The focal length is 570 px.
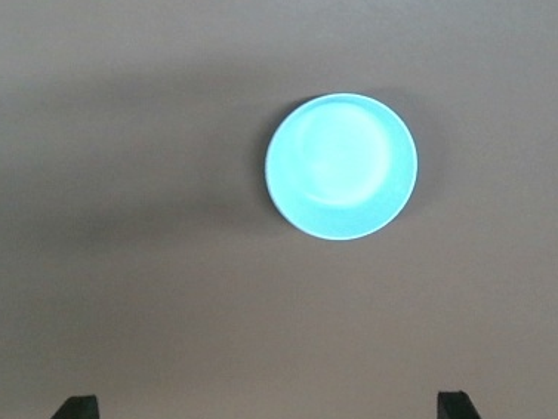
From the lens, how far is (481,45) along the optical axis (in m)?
0.46

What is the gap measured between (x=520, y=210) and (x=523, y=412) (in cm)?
22.2

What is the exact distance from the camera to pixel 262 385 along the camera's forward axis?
0.57 metres

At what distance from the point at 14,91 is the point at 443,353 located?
0.46 meters

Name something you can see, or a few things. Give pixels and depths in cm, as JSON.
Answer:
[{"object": "blue bowl", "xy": [339, 166], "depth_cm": 50.0}]

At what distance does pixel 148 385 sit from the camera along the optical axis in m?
0.58

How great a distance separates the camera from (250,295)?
1.778 feet

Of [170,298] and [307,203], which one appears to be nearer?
[307,203]

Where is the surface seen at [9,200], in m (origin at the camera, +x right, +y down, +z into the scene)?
(-0.237, -0.008, 0.515)

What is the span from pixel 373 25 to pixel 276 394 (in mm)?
363

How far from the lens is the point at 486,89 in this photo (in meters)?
0.47

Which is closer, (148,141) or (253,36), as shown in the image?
(253,36)

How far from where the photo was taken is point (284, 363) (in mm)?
566

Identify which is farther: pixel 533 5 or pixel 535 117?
pixel 535 117

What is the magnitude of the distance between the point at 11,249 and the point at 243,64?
0.27 metres

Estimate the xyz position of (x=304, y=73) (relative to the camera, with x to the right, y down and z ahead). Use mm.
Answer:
(21, -113, 473)

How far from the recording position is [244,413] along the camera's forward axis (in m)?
0.58

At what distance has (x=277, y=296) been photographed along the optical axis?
54.2 cm
